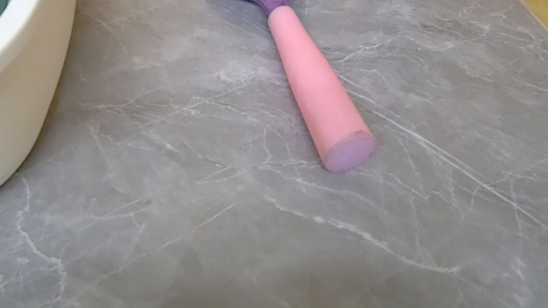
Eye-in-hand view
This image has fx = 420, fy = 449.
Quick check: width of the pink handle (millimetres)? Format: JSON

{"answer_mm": 23}

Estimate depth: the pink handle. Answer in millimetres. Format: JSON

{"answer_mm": 191}

